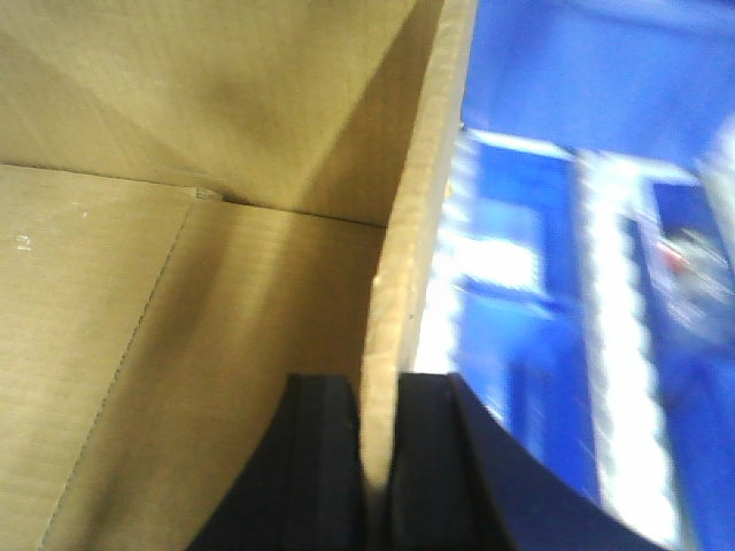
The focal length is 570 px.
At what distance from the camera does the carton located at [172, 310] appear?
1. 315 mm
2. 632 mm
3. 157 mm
1. 315 mm
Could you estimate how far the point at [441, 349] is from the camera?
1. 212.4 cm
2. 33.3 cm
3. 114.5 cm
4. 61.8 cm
2. 33.3 cm
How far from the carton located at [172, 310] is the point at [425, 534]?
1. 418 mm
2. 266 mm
2. 266 mm
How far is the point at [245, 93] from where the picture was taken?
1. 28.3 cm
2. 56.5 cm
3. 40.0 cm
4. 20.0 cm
1. 28.3 cm
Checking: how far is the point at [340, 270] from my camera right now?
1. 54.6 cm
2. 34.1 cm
2. 34.1 cm
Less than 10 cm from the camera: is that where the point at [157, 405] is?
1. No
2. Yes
1. No
